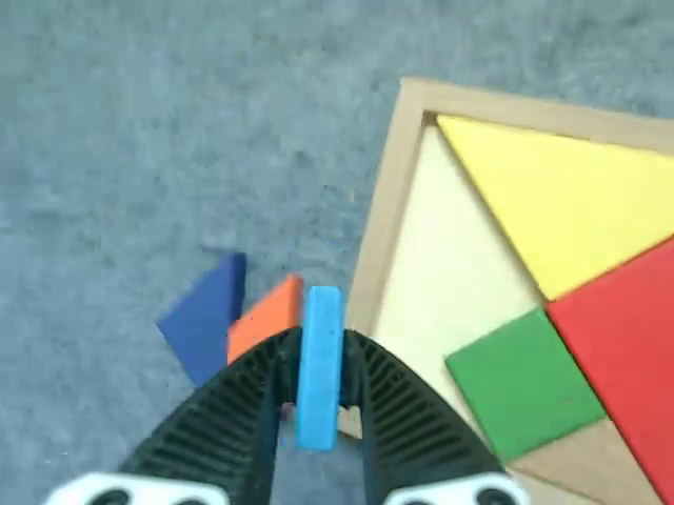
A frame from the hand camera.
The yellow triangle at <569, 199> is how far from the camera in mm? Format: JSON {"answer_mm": 147}
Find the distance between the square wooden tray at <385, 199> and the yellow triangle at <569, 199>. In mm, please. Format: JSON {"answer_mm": 59}
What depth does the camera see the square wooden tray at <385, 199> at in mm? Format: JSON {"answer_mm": 167}
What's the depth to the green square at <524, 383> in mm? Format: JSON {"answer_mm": 149}
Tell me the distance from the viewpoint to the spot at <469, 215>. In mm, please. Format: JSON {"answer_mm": 163}
